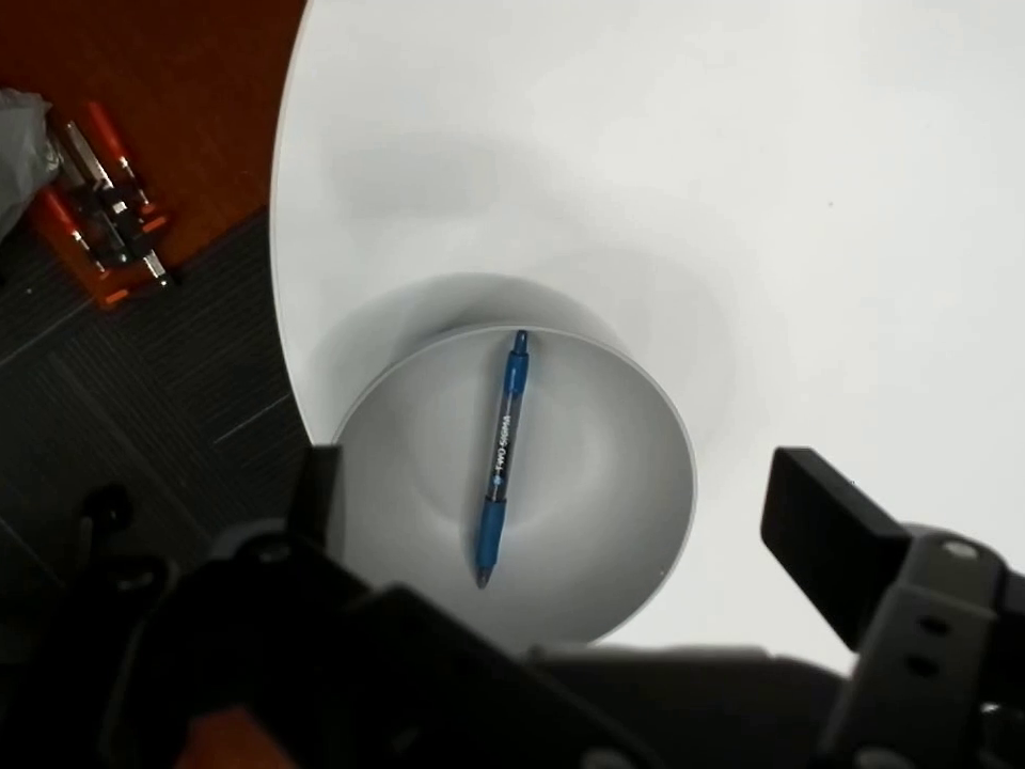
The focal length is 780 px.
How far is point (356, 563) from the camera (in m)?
0.36
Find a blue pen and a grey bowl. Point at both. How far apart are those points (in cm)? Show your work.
Blue pen: at (515, 370), depth: about 38.2 cm
Grey bowl: at (600, 479), depth: about 40.4 cm
Gap in the image plane: about 7.3 cm
Depth gap = 40.4 - 38.2 = 2.2 cm
Straight-line distance = sqrt(gap in the image plane^2 + depth gap^2) = sqrt(7.3^2 + 2.2^2) = 7.6 cm
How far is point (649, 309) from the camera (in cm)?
39.2
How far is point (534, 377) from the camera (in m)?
0.40
